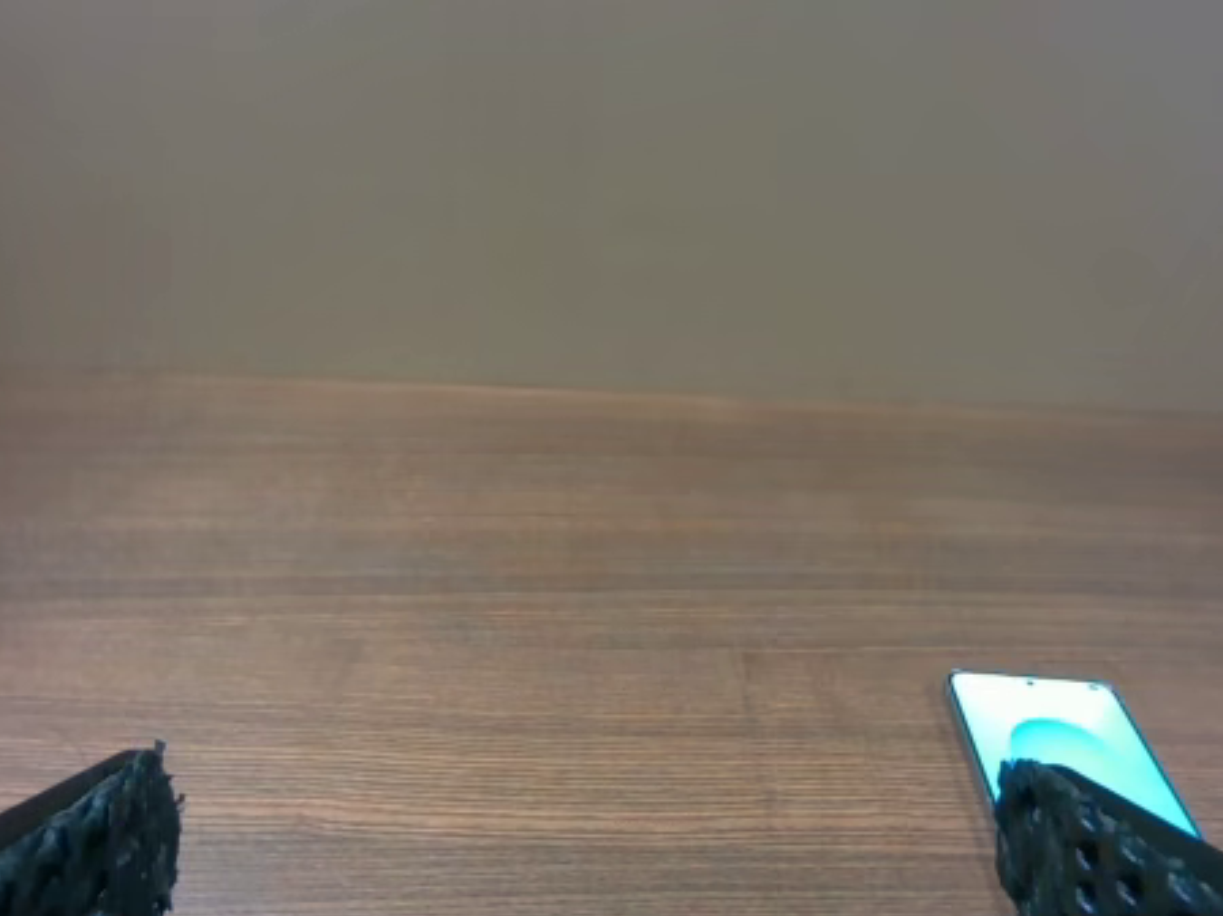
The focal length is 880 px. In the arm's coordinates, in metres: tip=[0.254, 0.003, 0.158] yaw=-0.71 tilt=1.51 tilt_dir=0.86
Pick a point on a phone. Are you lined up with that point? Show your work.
Phone: at (1042, 718)
Spot straight below the gripper: below the image
Gap right in the image ~ 0.183 m
Gap up in the image ~ 0.195 m
Image right, in the arm's axes = (cos(yaw), sin(yaw)) = (cos(-0.71), sin(-0.71)) = (0.758, -0.652)
Image up, in the arm's axes = (-sin(yaw), cos(yaw)) = (0.652, 0.758)
Move = gap right * image right + gap up * image up = 0.183 * (0.758, -0.652) + 0.195 * (0.652, 0.758) = (0.266, 0.028) m
Target = tip + move = (0.254, 0.003) + (0.266, 0.028) = (0.520, 0.031) m
Length of the move = sqrt(0.266**2 + 0.028**2) = 0.267 m
Lined up (within 0.02 m)? 0.267 >= 0.02, so no
